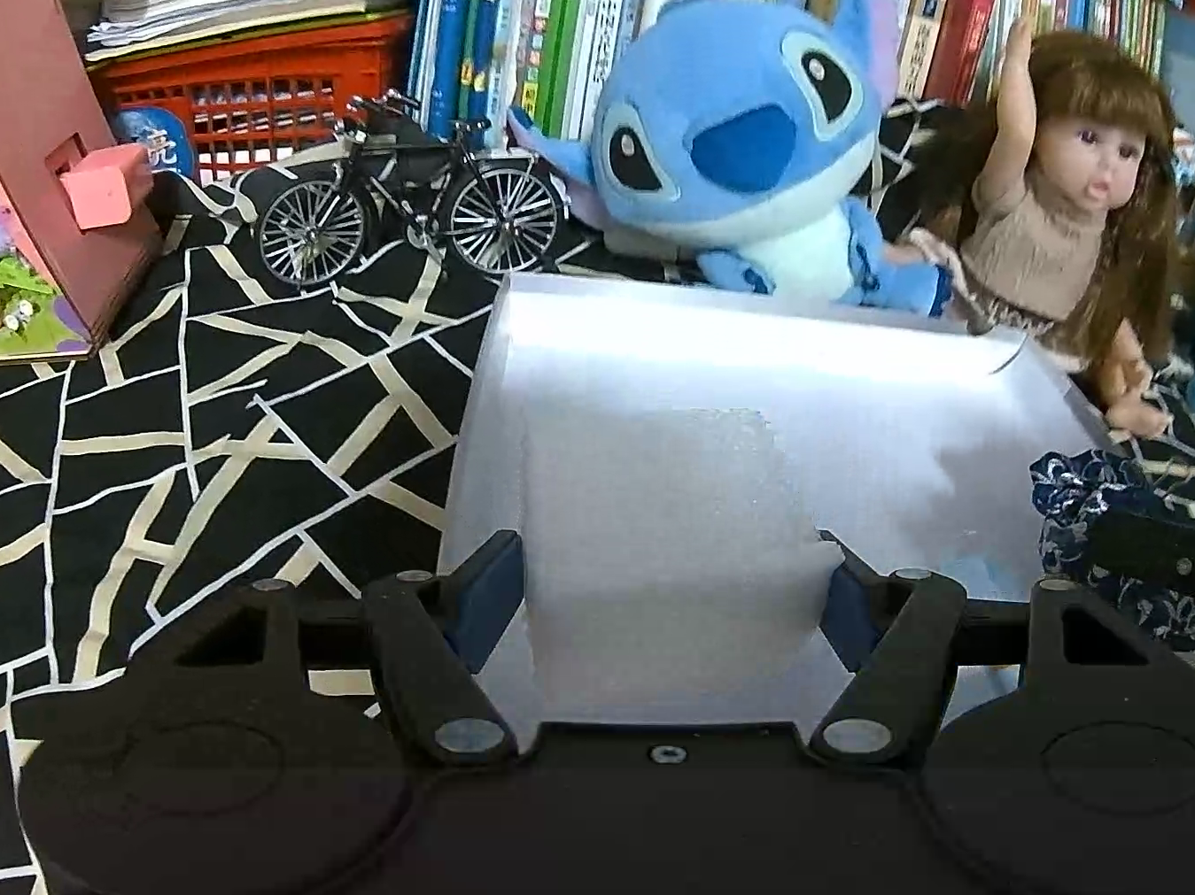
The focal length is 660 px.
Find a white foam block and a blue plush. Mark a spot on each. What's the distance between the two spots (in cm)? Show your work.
White foam block: pixel (678, 563), depth: about 11.6 cm
Blue plush: pixel (733, 135), depth: about 27.3 cm
Difference in the image plane: about 14.3 cm
Depth difference = 27.3 - 11.6 = 15.7 cm
Total distance = sqrt(difference in the image plane^2 + depth difference^2) = sqrt(14.3^2 + 15.7^2) = 21.2 cm
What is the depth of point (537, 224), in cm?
37.1
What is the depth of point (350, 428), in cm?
25.4
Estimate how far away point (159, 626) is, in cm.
16.1
